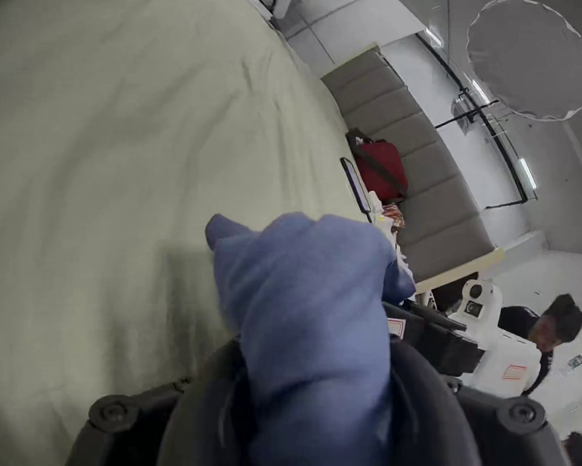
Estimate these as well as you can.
depth from camera for point <510, 224>
4.46 m.

Which is farther from the spot the photo was taken from, point <398, 230> or point <285, 66>?
Point <398, 230>.

Now determine: point <442, 87> or point <334, 49>, which is farther from the camera?
Point <442, 87>.

What's the depth of point <414, 89> in this frame?
5.25 m.

I'd like to know the distance between point <285, 66> and point <442, 87>.
7.23 m.

How much distance separates the camera from point <133, 159>?
0.11 m.

